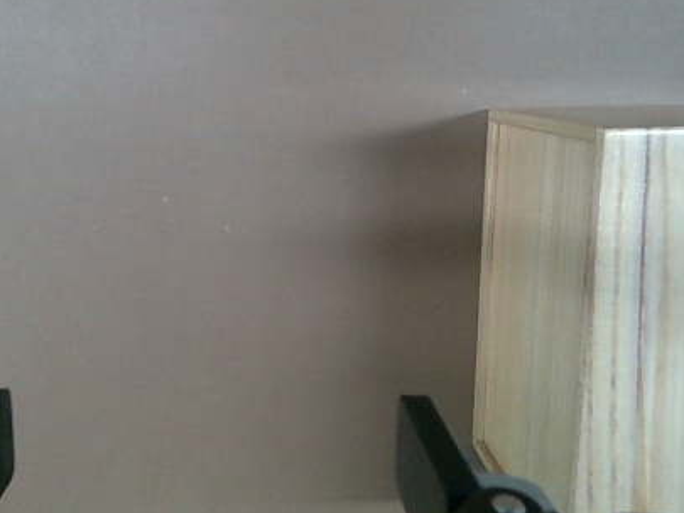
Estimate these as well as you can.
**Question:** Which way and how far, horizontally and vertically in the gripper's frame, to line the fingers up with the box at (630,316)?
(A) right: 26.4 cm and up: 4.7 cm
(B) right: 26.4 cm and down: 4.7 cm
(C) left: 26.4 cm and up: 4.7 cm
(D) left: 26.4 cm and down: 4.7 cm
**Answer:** (B) right: 26.4 cm and down: 4.7 cm

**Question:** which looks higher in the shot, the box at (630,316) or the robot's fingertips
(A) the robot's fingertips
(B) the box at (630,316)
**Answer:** (B) the box at (630,316)

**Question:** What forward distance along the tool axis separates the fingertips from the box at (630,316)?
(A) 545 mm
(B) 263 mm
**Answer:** (B) 263 mm

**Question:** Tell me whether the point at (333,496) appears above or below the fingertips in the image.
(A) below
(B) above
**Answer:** (A) below

